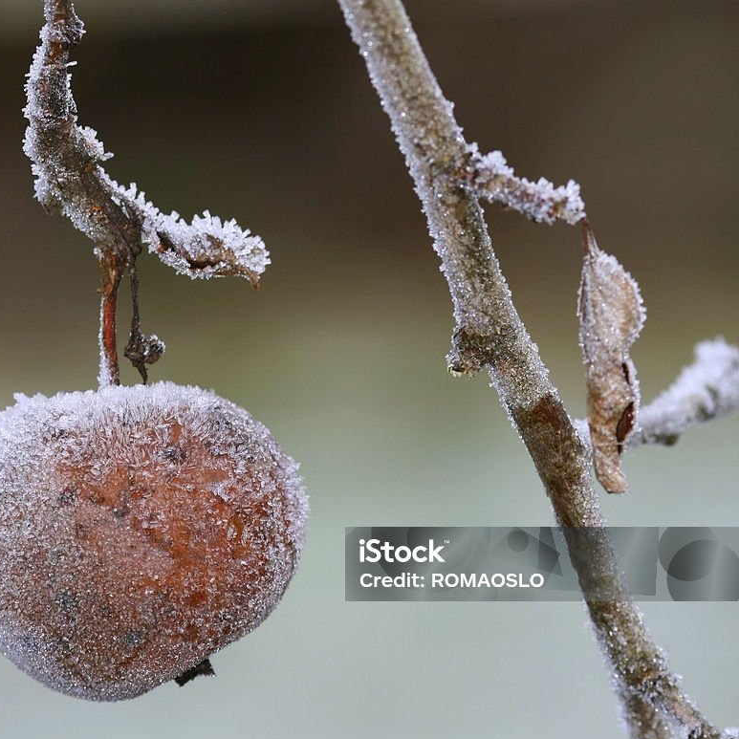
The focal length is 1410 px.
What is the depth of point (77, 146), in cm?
27.5
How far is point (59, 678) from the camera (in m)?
0.290
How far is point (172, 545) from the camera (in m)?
0.278
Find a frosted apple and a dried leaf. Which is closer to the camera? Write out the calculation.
Frosted apple: at (123, 532), depth ≈ 27.7 cm
Dried leaf: at (609, 357), depth ≈ 23.6 cm
Depths: 23.6 < 27.7
Closer: dried leaf
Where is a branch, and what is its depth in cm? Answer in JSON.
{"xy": [524, 190], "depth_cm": 22.6}
